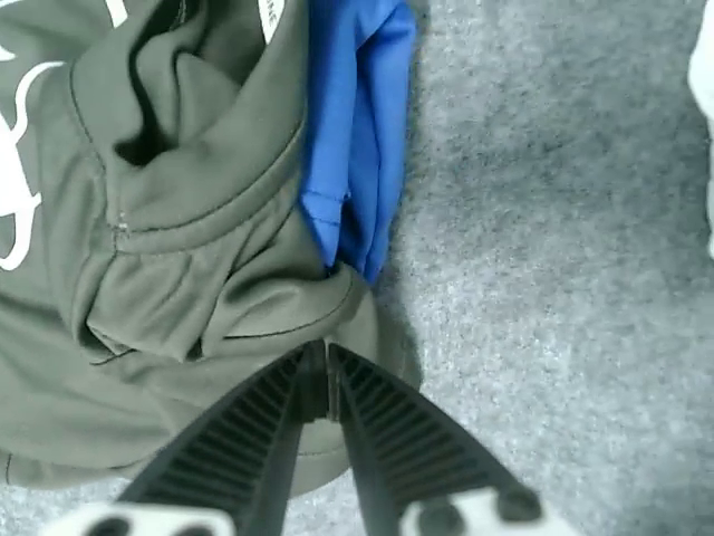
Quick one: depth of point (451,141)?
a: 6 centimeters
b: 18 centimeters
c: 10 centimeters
b
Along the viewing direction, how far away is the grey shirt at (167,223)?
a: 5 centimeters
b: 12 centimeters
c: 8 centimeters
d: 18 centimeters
b
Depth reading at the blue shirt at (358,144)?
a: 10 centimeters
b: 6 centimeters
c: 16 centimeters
c
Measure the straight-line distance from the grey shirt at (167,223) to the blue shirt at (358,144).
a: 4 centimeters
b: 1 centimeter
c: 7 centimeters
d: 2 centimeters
c
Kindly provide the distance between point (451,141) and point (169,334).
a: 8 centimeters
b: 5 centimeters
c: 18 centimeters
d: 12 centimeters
d
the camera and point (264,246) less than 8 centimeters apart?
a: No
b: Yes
a
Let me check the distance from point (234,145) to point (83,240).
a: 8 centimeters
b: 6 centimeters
b
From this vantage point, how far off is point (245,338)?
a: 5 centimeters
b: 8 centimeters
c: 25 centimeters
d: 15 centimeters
d
